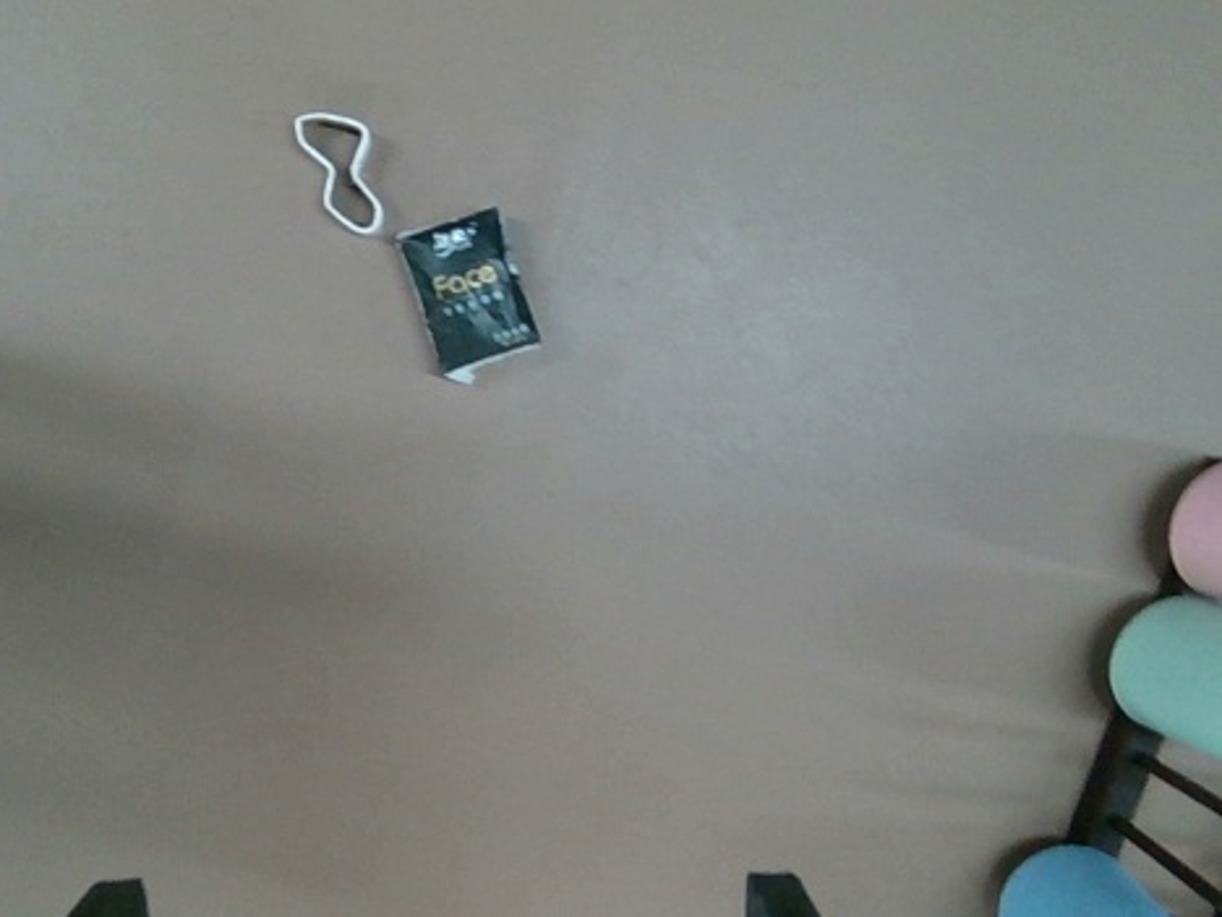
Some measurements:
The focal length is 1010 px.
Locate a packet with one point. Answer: (466,296)
